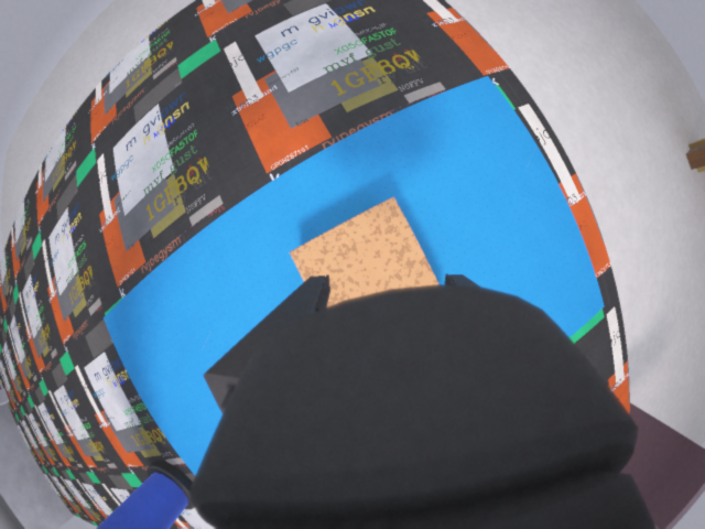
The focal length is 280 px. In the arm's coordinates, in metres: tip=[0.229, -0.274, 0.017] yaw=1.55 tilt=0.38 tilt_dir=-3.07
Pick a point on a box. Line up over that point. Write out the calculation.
Box: pixel (366, 255)
Going straight down, the gripper lands at: (383, 273)
Offset right in the image ~ -0.012 m
Offset up in the image ~ 0.014 m
Image right, in the arm's axes = (cos(yaw), sin(yaw)) = (cos(1.55), sin(1.55)) = (0.021, 1.000)
Image up, in the arm's axes = (-sin(yaw), cos(yaw)) = (-1.000, 0.021)
Move = offset right * image right + offset up * image up = -0.012 * (0.021, 1.000) + 0.014 * (-1.000, 0.021) = (-0.014, -0.012) m
New position = tip + move = (0.229, -0.274) + (-0.014, -0.012) = (0.215, -0.286) m
Distance to move = sqrt((-0.014)**2 + (-0.012)**2) = 0.018 m
Lined up before the move (within 0.02 m)? 0.018 < 0.02, so yes
